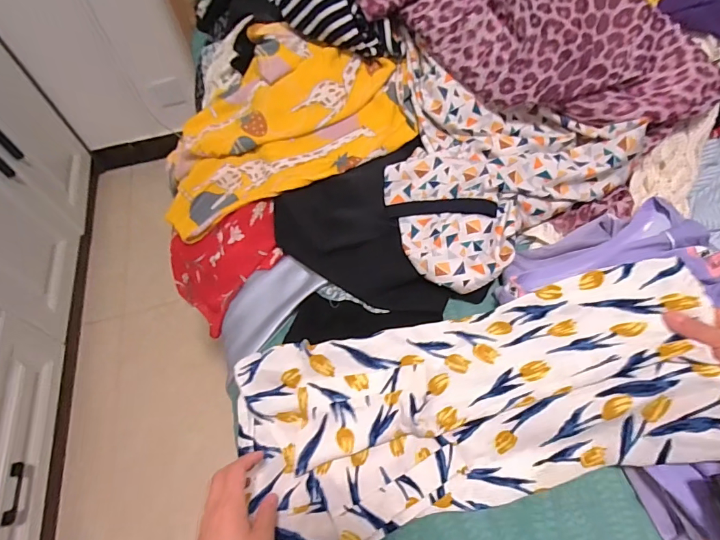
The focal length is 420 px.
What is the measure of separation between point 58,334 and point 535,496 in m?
1.166

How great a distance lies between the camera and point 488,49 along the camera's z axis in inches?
22.63

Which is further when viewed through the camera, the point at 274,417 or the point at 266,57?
the point at 266,57

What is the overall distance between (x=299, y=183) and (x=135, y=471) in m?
0.846

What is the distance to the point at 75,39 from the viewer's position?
3.882ft

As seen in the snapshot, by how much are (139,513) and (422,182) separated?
39.13 inches

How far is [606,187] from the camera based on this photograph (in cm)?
58.7

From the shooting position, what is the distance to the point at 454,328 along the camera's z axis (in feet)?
1.744

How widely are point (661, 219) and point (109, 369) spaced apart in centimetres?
127.8

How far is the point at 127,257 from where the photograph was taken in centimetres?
135.2

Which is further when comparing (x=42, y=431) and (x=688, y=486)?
(x=42, y=431)

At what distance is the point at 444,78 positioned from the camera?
0.603 m

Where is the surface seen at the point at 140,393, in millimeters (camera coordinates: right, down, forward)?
(-577, 327, 1112)

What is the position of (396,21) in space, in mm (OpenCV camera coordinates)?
(54, -368, 624)

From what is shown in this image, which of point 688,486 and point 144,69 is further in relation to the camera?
point 144,69

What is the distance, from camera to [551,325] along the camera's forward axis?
49.2 cm

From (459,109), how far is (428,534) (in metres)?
0.539

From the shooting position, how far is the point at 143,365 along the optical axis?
3.838ft

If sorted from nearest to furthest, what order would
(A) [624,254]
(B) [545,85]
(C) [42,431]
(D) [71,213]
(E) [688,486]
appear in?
1. (E) [688,486]
2. (A) [624,254]
3. (B) [545,85]
4. (C) [42,431]
5. (D) [71,213]

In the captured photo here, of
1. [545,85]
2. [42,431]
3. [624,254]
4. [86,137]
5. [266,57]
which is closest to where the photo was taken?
[624,254]

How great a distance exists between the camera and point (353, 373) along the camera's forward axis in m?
0.519

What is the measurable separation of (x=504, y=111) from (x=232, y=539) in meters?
0.629

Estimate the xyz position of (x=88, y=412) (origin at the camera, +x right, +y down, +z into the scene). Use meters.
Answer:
(-0.691, 0.363, 1.073)
